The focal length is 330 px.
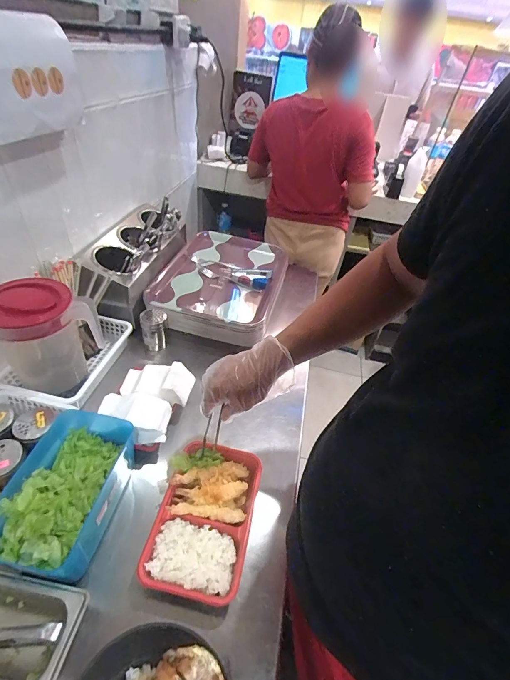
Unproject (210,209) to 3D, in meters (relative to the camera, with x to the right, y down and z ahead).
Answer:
(-0.221, -0.647, 1.646)

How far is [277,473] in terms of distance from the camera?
0.618m

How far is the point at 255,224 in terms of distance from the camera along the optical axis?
1919 millimetres

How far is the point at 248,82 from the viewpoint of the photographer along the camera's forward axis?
1.731 metres

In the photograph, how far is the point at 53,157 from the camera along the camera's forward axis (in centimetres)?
65.7

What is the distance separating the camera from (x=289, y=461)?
2.083 feet

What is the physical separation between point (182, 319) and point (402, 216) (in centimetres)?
124.4

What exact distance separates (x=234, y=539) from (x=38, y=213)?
71.5 centimetres

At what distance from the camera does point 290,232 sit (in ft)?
4.442

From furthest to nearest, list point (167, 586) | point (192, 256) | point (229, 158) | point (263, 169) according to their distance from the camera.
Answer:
point (229, 158) → point (263, 169) → point (192, 256) → point (167, 586)

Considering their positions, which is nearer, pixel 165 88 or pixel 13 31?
pixel 13 31

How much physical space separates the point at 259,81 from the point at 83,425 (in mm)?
1974

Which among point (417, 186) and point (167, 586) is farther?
point (417, 186)

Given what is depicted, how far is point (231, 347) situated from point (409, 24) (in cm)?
235.1

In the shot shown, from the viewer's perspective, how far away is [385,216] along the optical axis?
5.041 ft

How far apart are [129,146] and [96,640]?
121.9cm

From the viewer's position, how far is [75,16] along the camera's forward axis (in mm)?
659

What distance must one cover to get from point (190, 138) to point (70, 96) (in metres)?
0.913

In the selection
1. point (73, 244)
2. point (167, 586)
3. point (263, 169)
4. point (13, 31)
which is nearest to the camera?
point (167, 586)

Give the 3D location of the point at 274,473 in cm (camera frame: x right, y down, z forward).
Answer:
(3.6, 24.8, 61.8)

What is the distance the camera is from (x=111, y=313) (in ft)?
2.734

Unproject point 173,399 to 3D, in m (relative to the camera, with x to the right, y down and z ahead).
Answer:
(-0.157, 0.115, 0.644)

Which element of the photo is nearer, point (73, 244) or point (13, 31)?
point (13, 31)
